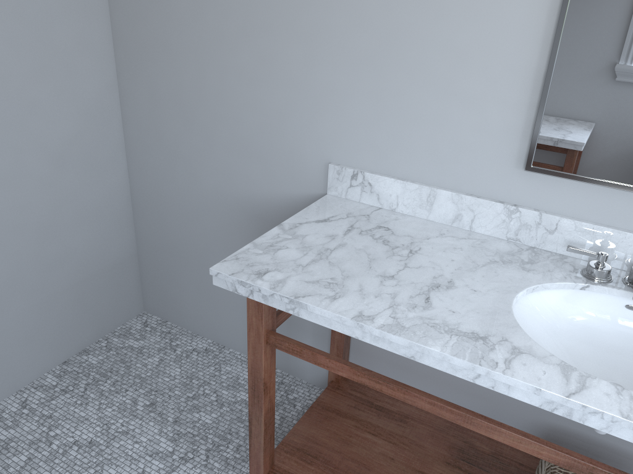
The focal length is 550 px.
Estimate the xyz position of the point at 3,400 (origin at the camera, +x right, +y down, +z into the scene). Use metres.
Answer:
(-1.22, 0.64, 2.14)

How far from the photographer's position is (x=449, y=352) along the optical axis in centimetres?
114

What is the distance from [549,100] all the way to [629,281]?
1.68ft

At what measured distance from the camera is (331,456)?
1766 millimetres

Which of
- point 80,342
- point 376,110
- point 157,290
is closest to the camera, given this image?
point 376,110

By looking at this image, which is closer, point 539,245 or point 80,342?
point 539,245

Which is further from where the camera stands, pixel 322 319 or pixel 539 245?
pixel 539 245

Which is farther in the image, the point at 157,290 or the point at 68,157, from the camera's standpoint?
the point at 157,290

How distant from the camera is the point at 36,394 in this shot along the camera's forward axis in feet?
7.15

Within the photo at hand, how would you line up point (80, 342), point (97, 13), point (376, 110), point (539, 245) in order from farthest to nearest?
point (80, 342), point (97, 13), point (376, 110), point (539, 245)

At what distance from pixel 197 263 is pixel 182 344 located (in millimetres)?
405

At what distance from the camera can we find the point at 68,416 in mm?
2082

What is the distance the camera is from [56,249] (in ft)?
7.14

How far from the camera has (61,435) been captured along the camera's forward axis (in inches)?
78.7

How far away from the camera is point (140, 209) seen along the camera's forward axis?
244 centimetres

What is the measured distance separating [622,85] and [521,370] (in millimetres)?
750

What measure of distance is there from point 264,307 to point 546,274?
0.74 meters

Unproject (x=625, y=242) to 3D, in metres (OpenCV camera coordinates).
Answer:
(0.82, 0.01, 1.46)

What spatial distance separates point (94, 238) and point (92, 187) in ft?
0.74

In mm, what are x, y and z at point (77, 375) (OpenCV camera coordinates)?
(-997, 579, 2287)

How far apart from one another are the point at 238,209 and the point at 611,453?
1523 millimetres

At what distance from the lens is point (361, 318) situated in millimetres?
1230

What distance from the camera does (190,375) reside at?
2317mm
